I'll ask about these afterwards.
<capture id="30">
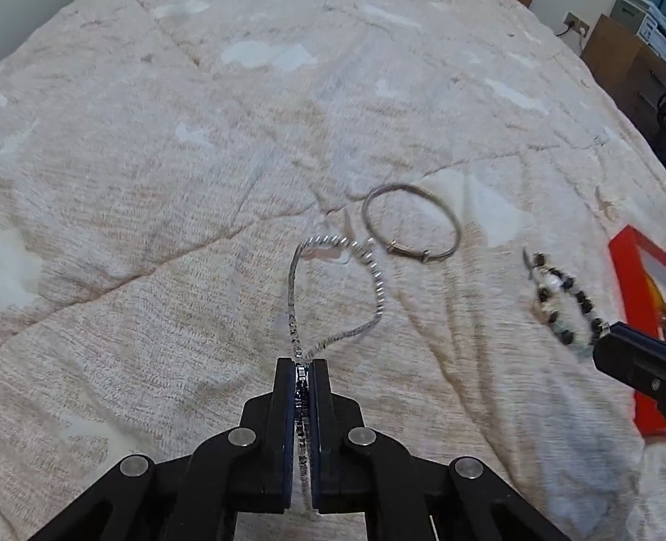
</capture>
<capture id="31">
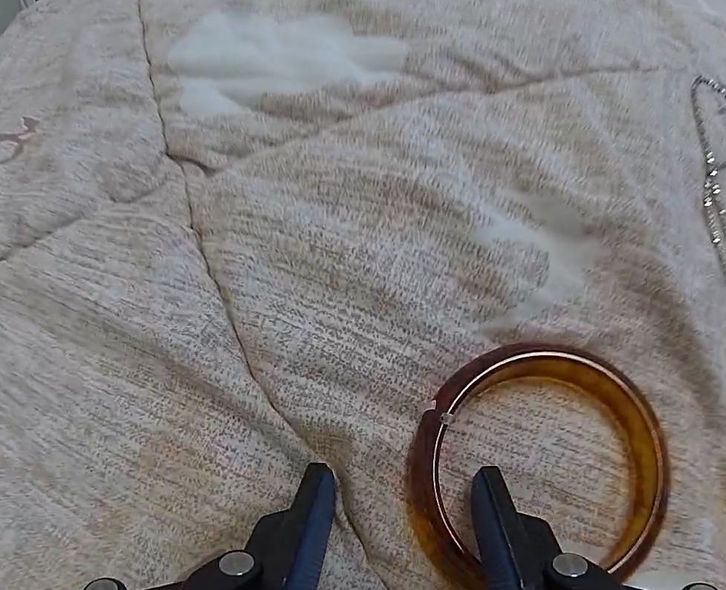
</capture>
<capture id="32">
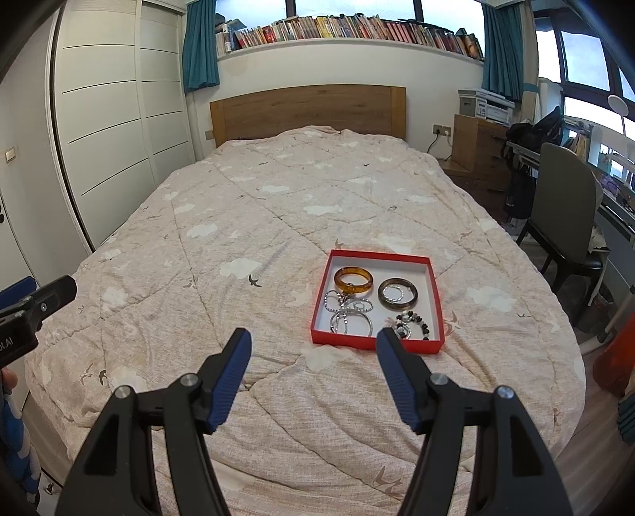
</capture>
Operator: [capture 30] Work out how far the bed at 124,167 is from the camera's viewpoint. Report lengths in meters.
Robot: The bed at 124,167 lies at roughly 0.189 meters from the camera.
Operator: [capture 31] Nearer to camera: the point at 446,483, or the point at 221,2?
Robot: Of the point at 446,483 and the point at 221,2, the lower depth value goes to the point at 446,483.
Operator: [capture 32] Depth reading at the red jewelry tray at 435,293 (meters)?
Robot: The estimated depth of the red jewelry tray at 435,293 from the camera is 0.389 meters.
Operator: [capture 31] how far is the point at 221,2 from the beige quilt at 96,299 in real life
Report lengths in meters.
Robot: The distance of the beige quilt at 96,299 from the point at 221,2 is about 0.176 meters.
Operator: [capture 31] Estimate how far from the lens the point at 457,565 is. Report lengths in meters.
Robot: Measured from the camera, the point at 457,565 is 0.093 meters away.
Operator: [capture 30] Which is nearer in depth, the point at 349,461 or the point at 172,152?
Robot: Looking at the point at 349,461 and the point at 172,152, what sits nearer the lens is the point at 349,461.
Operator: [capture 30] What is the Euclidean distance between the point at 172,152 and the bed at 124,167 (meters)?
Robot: The distance from the point at 172,152 to the bed at 124,167 is 0.034 meters.
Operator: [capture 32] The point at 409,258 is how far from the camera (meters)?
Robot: Looking through the camera, the point at 409,258 is about 0.466 meters away.
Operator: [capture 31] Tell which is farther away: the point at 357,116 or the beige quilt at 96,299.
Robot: Given the point at 357,116 and the beige quilt at 96,299, the farther one from the lens is the point at 357,116.
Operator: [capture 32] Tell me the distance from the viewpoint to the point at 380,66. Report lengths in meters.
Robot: The distance from the camera to the point at 380,66 is 1.328 meters.
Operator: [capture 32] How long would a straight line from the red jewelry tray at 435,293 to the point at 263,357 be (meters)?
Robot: The estimated distance from the point at 263,357 to the red jewelry tray at 435,293 is 0.307 meters.
